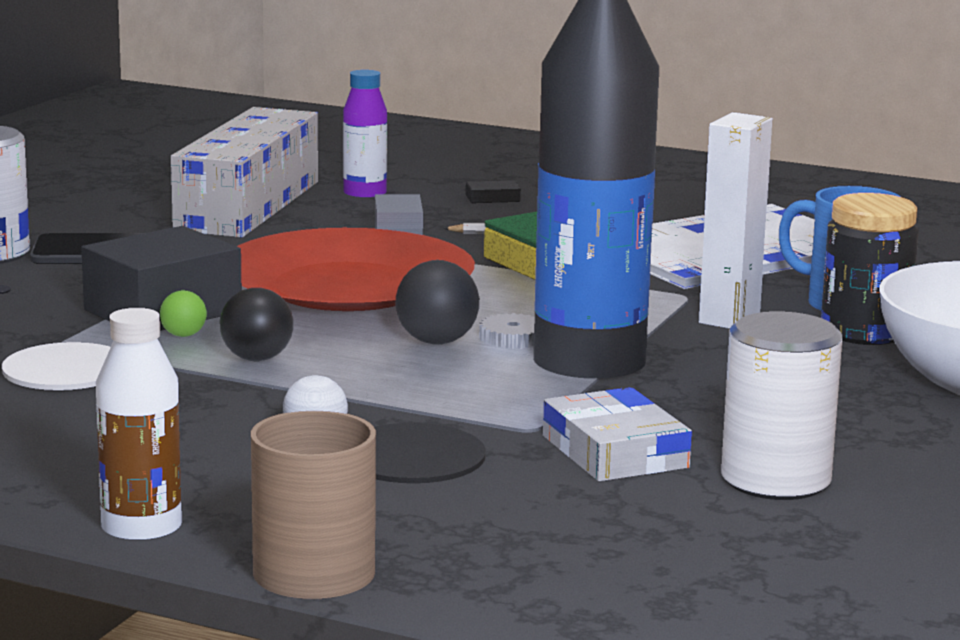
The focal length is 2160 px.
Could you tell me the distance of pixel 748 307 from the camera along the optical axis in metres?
1.775

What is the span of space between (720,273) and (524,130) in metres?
0.692

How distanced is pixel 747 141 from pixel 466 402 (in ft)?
1.071

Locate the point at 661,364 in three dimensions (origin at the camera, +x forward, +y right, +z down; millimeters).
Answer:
(1682, 141, 35)

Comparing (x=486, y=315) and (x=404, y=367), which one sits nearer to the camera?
(x=404, y=367)

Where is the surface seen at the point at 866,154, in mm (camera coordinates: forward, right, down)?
(4374, 783, -335)

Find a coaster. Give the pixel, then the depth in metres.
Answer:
[56, 366], 1.632 metres

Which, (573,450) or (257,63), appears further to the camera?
(257,63)

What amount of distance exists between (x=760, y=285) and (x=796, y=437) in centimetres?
39.2

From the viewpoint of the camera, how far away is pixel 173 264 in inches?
67.64

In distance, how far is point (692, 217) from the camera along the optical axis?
6.720ft

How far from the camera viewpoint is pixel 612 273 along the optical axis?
1616 millimetres

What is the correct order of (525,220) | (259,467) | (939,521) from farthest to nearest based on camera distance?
1. (525,220)
2. (939,521)
3. (259,467)

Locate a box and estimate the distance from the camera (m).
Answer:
(616,434), 1.461 m

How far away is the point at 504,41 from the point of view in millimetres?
4840

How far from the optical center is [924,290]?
67.10 inches

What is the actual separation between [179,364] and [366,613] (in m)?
0.446

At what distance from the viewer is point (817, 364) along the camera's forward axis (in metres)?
1.402

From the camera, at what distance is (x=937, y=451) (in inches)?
59.84
